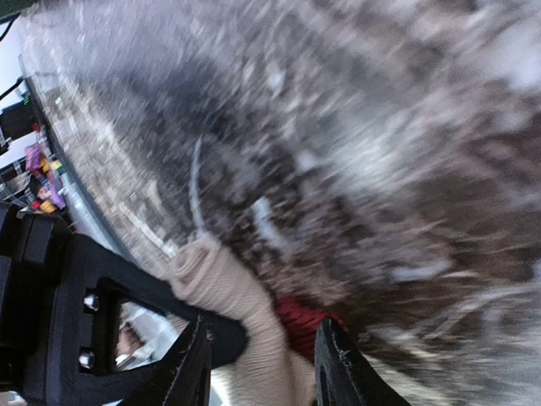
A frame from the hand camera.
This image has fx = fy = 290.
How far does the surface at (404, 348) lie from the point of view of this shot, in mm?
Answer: 73 mm
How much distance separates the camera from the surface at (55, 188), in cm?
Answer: 54 cm
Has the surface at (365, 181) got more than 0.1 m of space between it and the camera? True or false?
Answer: false
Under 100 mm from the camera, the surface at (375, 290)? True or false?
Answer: true
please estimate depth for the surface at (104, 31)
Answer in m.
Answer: 0.11 m
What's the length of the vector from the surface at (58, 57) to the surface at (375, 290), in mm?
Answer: 277 mm
